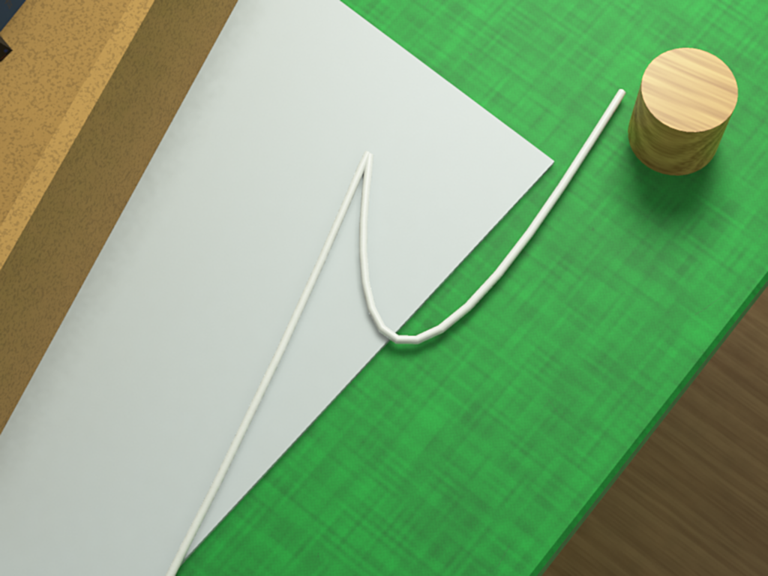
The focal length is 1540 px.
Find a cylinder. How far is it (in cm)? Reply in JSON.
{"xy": [682, 111], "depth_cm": 57.3}
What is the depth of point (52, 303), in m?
0.560
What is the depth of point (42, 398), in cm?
56.6
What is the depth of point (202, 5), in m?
0.593
